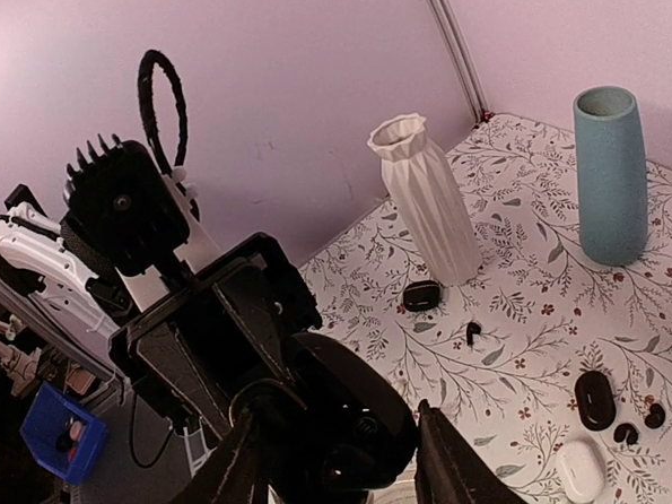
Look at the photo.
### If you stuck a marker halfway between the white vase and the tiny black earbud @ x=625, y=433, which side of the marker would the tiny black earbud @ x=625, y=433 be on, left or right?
Right

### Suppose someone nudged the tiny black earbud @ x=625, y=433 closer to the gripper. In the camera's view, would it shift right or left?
Left

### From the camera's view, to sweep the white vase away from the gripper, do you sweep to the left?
No

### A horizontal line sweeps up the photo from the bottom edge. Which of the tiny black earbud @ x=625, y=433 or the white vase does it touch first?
The tiny black earbud

